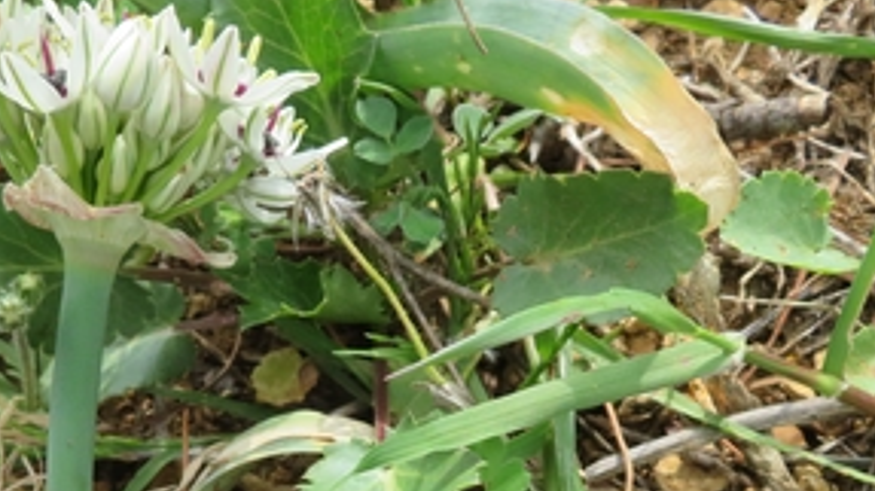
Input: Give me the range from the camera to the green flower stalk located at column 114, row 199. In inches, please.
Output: 12.1 in
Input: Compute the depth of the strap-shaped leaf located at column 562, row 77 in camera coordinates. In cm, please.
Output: 34.5 cm
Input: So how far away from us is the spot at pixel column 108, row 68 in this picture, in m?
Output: 0.293 m
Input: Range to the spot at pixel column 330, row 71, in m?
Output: 0.368 m
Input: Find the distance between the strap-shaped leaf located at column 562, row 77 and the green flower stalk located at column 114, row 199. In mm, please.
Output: 109 mm
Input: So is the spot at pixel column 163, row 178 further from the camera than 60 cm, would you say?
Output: No
